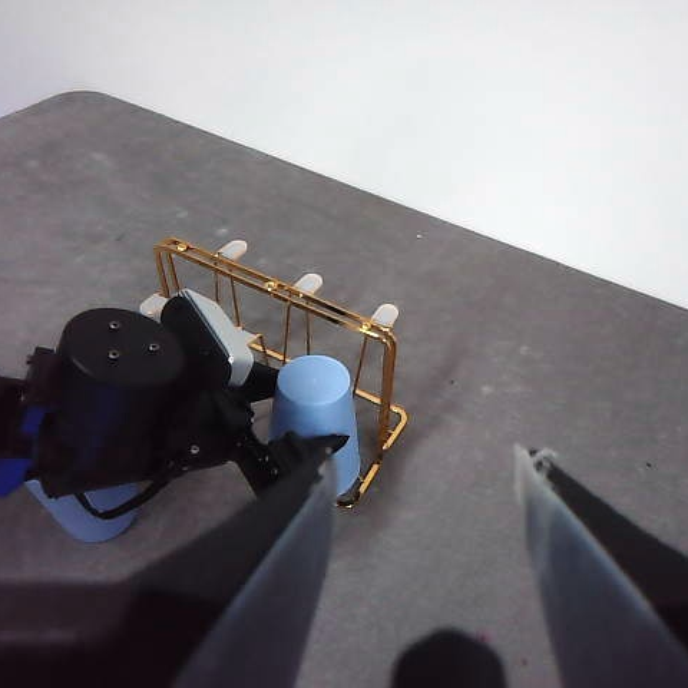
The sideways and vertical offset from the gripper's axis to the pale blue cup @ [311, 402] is 9.4 cm to the left and 14.3 cm down.
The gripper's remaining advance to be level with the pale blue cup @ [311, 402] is 31.7 cm.
